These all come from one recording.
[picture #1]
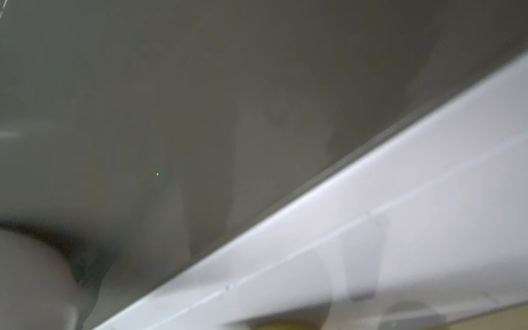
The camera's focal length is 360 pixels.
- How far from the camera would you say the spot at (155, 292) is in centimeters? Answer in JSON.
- {"answer_cm": 8.3}
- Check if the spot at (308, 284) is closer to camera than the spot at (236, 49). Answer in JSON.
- {"answer": false}
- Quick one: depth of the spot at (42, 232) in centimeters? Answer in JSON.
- {"answer_cm": 6.4}
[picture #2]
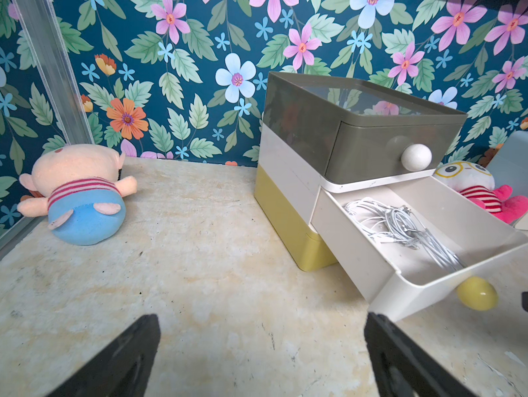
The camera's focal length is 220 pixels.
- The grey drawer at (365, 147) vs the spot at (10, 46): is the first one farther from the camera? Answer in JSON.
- {"answer": false}
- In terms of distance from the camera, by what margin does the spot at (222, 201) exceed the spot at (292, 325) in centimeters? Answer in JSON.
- {"answer_cm": 17.3}
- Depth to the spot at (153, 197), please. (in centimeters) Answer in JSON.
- {"answer_cm": 42.1}
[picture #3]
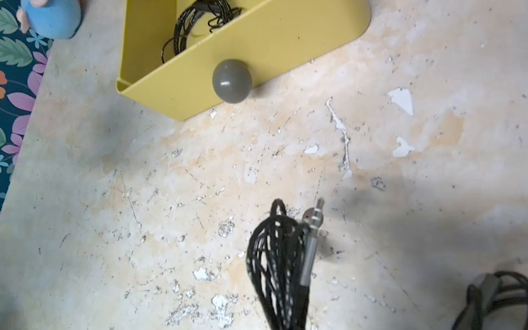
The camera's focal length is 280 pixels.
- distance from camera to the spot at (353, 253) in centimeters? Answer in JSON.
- {"answer_cm": 15.5}
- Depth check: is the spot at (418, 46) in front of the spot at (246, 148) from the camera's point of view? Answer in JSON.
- {"answer": true}
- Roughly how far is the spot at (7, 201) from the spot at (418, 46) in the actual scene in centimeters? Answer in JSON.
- {"answer_cm": 66.7}
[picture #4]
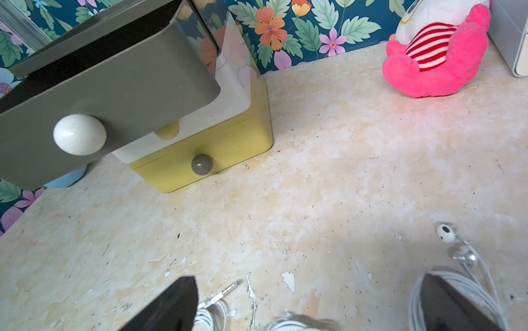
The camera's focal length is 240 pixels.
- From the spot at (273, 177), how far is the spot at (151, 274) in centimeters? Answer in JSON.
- {"answer_cm": 18.8}
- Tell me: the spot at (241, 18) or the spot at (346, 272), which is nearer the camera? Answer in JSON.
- {"answer": "spot at (346, 272)"}
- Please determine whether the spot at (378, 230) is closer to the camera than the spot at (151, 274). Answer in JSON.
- {"answer": true}
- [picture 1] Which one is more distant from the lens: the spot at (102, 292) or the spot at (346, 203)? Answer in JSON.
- {"answer": "spot at (102, 292)"}
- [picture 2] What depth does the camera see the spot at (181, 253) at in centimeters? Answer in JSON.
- {"answer_cm": 33.1}
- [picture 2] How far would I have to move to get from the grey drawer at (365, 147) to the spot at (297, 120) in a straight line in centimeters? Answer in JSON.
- {"answer_cm": 9.8}
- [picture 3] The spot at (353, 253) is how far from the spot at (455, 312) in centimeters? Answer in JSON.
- {"answer_cm": 5.4}
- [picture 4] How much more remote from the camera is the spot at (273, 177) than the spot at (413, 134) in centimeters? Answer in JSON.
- {"answer_cm": 6.5}
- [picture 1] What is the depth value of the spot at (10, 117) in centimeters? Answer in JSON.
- {"answer_cm": 4.4}
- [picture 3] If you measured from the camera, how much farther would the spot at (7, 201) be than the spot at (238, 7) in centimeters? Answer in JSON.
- {"answer_cm": 25.4}
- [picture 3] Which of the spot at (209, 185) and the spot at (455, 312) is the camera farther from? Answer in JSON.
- {"answer": "spot at (209, 185)"}
